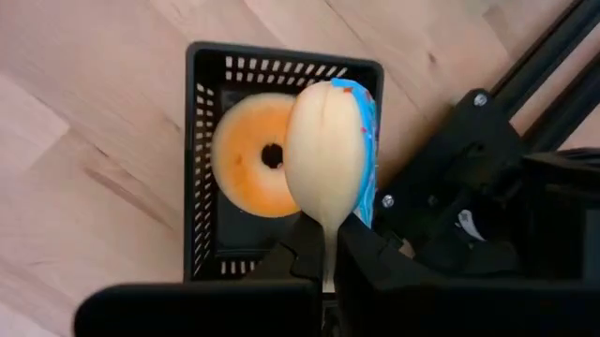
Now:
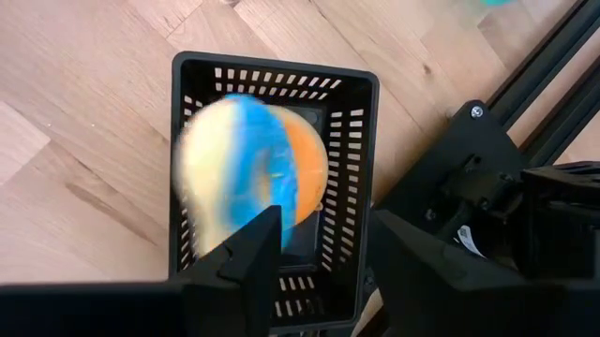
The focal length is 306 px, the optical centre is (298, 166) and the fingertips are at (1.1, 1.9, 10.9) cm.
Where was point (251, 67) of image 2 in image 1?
[261, 57]
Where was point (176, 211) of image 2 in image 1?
[190, 193]
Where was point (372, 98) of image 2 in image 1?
[377, 87]
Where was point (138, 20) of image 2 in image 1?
[150, 10]
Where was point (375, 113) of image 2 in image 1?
[380, 102]
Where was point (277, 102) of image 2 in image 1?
[283, 90]
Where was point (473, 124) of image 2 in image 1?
[477, 113]
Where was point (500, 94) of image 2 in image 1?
[504, 82]
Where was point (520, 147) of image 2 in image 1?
[524, 134]
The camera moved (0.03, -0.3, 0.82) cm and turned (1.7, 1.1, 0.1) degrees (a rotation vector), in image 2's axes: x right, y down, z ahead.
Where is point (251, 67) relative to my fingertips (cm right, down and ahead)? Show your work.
Same point in image 1: (261, 57)
Lens distortion: small
Without the rotation = (261, 57) rotated by (-1.7, -1.1, -0.1) degrees = (255, 67)
Shift in x = 255 - 251 = 4 px, too small to triangulate
Depth ≈ 16.2 cm
Right of the camera = (x - centre x) · depth / focal length = (251 - 298) · 16.2 / 306 = -2.5 cm
Down from the camera = (y - centre y) · depth / focal length = (67 - 166) · 16.2 / 306 = -5.2 cm
From the fingertips = (right, down, depth) - fingertips = (-2.5, -5.2, 16.2) - (1.1, 1.9, 10.9) = (-3.6, -7.1, 5.3) cm
If I closed now, would that point be between the fingertips? no
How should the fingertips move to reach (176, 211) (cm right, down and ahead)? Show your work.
Same point in image 1: (190, 193)
Lens distortion: small
Without the rotation = (190, 193) rotated by (-1.7, -1.1, -0.1) degrees = (183, 203)
Shift in y = 203 - 211 = -8 px, too small to triangulate
Depth ≈ 15.4 cm
Right of the camera = (x - centre x) · depth / focal length = (176 - 298) · 15.4 / 306 = -6.1 cm
Down from the camera = (y - centre y) · depth / focal length = (211 - 166) · 15.4 / 306 = 2.3 cm
From the fingertips = (right, down, depth) - fingertips = (-6.1, 2.3, 15.4) - (1.1, 1.9, 10.9) = (-7.2, 0.4, 4.5) cm
If I closed now, would that point be between the fingertips? no
